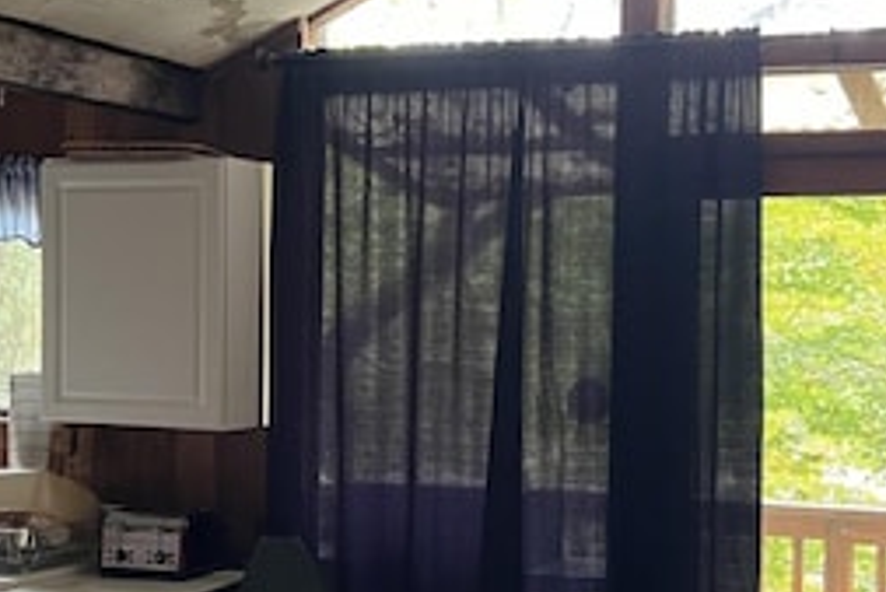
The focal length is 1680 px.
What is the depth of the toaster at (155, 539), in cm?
457.0
